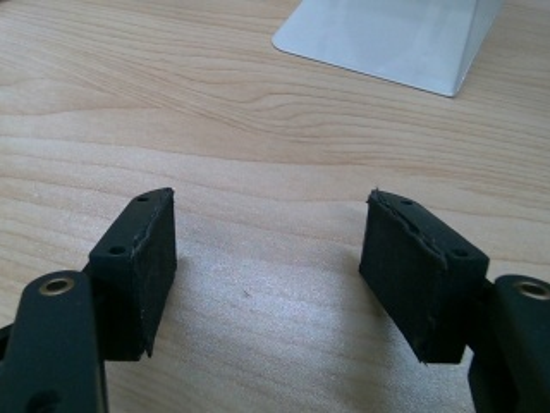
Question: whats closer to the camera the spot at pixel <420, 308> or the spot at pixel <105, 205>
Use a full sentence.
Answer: In the depth comparison of the spot at pixel <420, 308> and the spot at pixel <105, 205>, the closer one is the spot at pixel <420, 308>.

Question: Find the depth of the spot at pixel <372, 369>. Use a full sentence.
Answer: From where the picture was taken, the spot at pixel <372, 369> is about 9.3 cm away.

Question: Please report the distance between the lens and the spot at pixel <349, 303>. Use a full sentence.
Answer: The spot at pixel <349, 303> has a depth from the camera of 10.3 cm.

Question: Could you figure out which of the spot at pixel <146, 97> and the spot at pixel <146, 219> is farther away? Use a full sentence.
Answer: Of the spot at pixel <146, 97> and the spot at pixel <146, 219>, the more remote from the camera is the spot at pixel <146, 97>.

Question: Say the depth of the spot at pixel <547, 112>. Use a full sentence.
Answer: In this image, the depth of the spot at pixel <547, 112> is roughly 15.8 cm.

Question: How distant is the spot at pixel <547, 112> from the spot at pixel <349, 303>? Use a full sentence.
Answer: The estimated distance from the spot at pixel <547, 112> to the spot at pixel <349, 303> is 12.2 cm.

